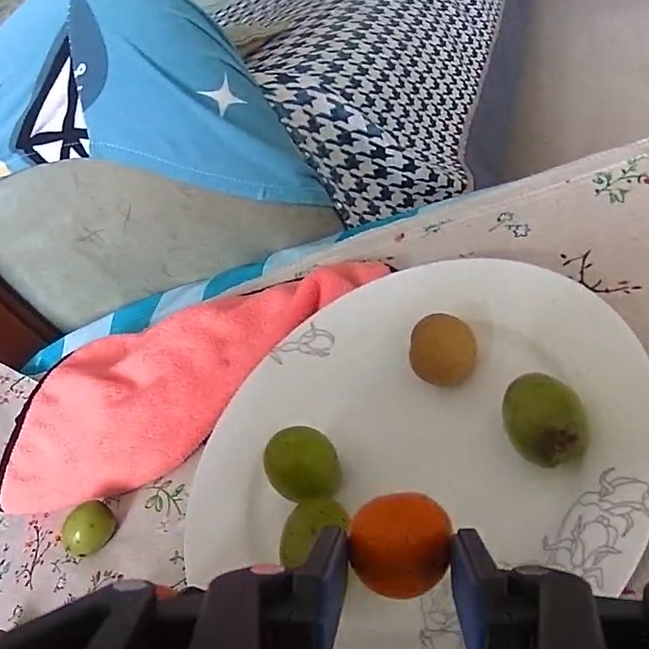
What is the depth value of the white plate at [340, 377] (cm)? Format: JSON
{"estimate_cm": 29.1}
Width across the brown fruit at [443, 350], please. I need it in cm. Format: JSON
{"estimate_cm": 2.7}
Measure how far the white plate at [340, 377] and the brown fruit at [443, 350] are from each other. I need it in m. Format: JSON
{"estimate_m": 0.062}
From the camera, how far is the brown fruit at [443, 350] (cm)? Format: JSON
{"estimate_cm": 24.9}
